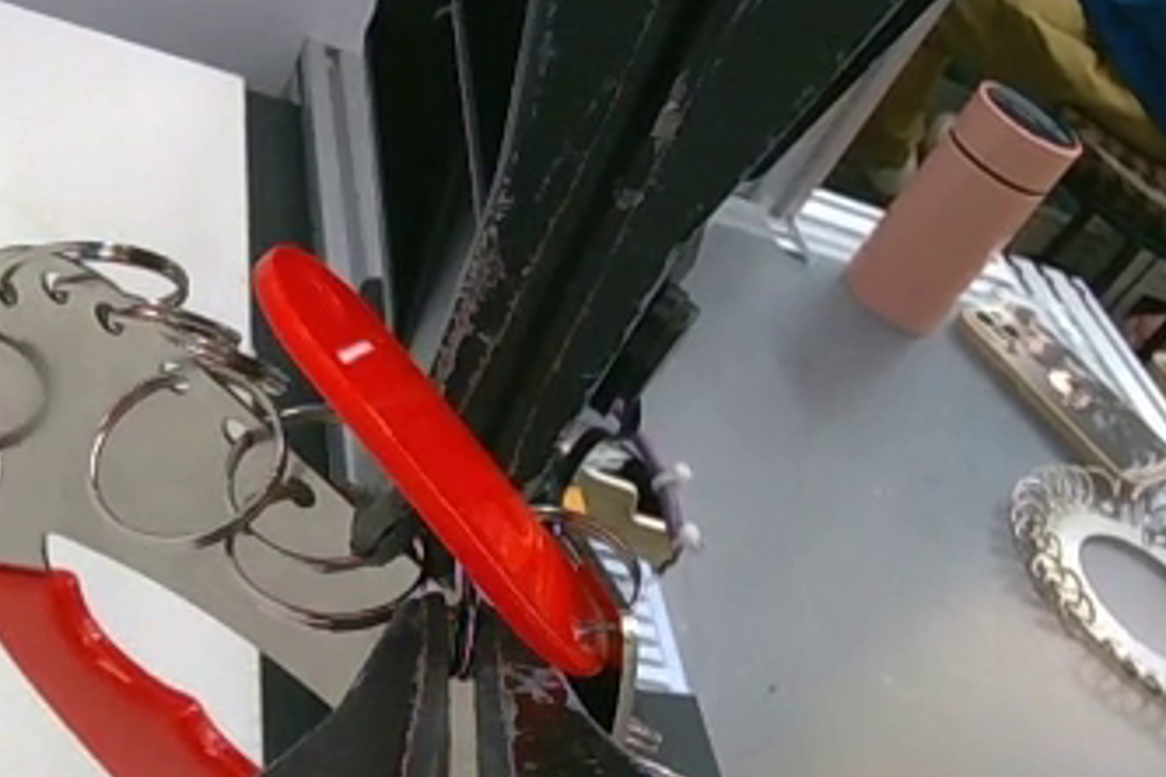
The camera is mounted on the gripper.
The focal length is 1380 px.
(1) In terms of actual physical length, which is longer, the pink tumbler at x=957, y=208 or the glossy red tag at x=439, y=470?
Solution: pink tumbler
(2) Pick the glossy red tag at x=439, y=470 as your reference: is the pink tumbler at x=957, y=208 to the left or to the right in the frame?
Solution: right
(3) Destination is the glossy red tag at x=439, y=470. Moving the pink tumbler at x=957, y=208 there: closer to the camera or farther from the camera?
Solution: closer
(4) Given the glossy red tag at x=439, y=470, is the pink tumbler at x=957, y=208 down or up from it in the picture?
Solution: up
